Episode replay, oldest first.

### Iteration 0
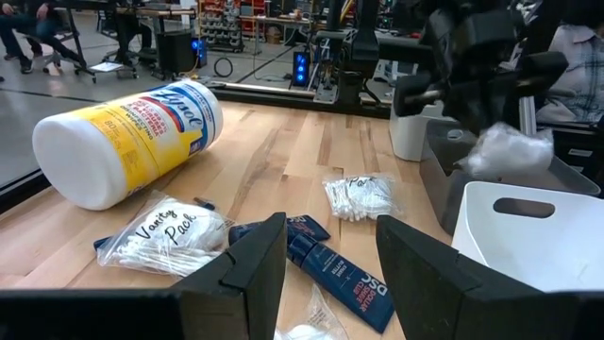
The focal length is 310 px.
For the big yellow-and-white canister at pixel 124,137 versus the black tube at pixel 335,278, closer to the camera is the black tube.
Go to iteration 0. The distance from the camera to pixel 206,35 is 372.3 cm.
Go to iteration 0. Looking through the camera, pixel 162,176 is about 41.4 cm away.

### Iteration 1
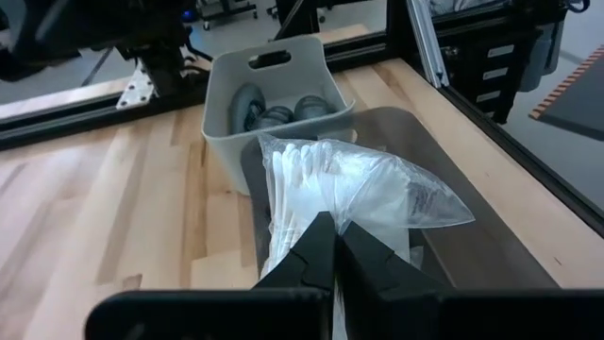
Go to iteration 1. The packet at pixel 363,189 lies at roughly 11.8 cm from the camera.
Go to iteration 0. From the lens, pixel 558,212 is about 27.6 cm away.
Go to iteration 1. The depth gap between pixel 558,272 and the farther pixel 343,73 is 25.8 cm.
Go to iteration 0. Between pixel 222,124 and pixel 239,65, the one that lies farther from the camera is pixel 239,65.
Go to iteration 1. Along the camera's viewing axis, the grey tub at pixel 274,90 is 40.9 cm out.
